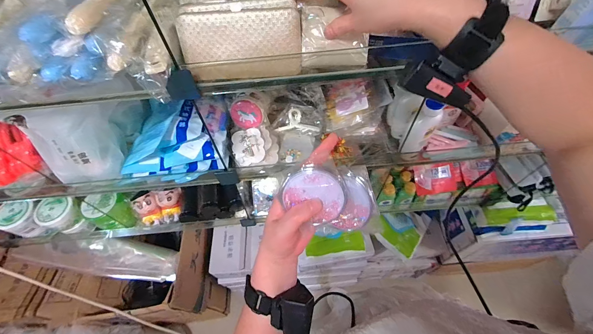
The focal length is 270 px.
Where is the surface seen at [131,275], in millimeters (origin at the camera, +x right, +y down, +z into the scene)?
(-531, 349, 878)

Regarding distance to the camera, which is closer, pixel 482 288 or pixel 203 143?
pixel 203 143

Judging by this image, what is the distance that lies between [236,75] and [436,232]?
1.019 meters

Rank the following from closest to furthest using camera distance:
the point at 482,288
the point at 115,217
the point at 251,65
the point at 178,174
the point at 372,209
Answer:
the point at 372,209
the point at 251,65
the point at 178,174
the point at 115,217
the point at 482,288

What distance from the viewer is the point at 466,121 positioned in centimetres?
59.2

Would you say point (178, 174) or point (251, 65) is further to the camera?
point (178, 174)

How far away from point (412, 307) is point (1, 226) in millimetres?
993

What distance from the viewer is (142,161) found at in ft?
1.861

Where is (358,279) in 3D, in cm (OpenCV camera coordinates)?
(28.7, 52.1, 126.2)

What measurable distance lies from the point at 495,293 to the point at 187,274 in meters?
1.204

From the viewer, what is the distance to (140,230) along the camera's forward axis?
802 millimetres

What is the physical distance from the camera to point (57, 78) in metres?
0.313

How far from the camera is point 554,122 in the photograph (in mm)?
243

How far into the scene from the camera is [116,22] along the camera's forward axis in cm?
32.8

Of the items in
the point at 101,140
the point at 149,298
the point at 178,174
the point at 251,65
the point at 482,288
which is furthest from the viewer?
the point at 482,288

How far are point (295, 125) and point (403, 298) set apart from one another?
0.393m

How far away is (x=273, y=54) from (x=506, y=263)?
1.230 meters

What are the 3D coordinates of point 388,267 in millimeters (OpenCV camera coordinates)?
(384, 418, 1137)

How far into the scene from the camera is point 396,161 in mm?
595

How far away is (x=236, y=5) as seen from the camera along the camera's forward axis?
342 millimetres

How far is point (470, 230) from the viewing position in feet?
2.985

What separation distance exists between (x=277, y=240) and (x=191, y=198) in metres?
0.548

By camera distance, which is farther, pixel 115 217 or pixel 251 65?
pixel 115 217
